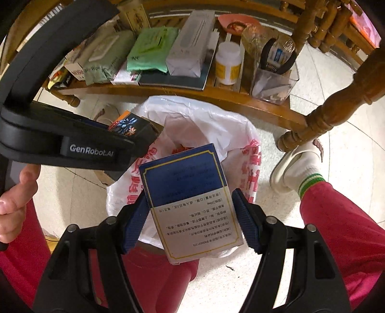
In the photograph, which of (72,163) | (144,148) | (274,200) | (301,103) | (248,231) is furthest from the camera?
(301,103)

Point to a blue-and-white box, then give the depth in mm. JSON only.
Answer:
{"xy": [192, 202], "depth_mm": 100}

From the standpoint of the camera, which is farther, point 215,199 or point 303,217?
point 303,217

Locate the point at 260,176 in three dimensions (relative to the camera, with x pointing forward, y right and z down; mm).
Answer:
(406, 201, 64)

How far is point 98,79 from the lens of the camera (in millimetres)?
295

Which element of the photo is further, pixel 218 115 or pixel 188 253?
pixel 218 115

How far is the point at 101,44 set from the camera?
27.0 cm

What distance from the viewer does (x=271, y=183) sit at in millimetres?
389

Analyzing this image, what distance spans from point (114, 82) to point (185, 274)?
0.50 m

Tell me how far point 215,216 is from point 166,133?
0.24 m

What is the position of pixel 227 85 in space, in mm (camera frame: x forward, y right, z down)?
(276, 72, -143)

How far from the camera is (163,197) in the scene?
101mm

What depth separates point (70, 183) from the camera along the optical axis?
47.7cm

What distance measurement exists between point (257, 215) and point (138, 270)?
0.902ft

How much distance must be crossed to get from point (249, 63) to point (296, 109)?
0.29 m

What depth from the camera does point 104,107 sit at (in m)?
0.45

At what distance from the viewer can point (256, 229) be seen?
0.07 meters

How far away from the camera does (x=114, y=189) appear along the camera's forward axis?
0.717 ft
